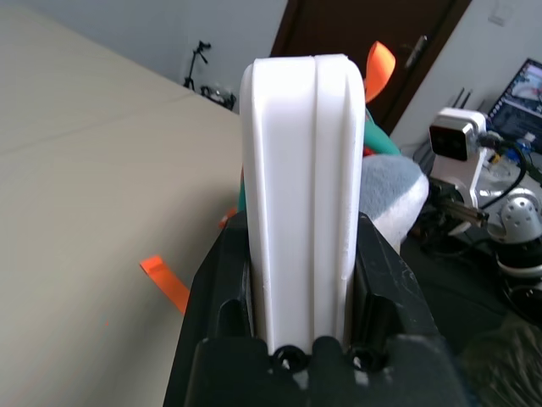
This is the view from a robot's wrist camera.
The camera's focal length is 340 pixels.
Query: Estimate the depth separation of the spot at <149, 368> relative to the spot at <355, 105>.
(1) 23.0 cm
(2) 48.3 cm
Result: 1
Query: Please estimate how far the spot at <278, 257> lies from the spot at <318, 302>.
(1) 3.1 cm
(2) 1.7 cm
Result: 2
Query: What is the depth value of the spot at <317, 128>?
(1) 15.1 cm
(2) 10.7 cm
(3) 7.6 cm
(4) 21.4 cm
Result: 3
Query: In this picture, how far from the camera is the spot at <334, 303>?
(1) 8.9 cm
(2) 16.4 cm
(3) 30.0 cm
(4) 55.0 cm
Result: 1
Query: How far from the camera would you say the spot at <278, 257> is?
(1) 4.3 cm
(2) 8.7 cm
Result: 2
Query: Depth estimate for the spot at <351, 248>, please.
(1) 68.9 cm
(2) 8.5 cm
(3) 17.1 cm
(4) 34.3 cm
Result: 2
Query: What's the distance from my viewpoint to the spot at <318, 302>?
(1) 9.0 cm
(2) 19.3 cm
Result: 1
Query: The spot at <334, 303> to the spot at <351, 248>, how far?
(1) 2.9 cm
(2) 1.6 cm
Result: 2
